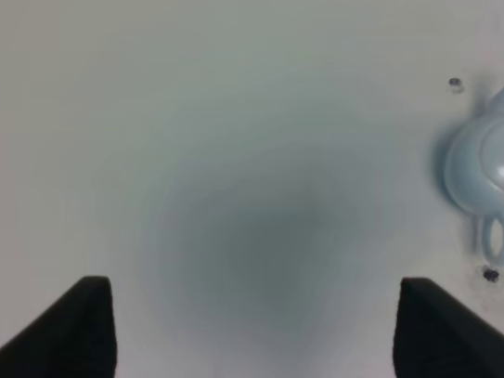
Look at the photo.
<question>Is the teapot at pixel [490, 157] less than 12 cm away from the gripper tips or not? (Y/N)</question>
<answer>N</answer>
